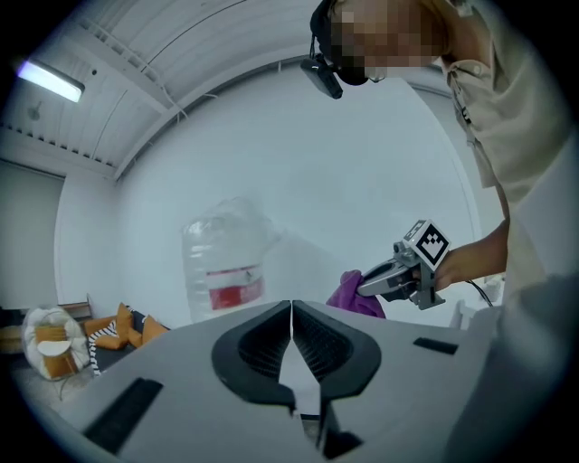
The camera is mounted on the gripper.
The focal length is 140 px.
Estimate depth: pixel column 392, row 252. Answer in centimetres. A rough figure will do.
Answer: 50 centimetres
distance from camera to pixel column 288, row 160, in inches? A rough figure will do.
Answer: 25 inches
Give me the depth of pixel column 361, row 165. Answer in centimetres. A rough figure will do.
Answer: 56 centimetres
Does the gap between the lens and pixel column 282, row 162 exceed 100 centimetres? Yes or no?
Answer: No
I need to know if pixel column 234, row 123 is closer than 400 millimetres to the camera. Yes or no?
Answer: No
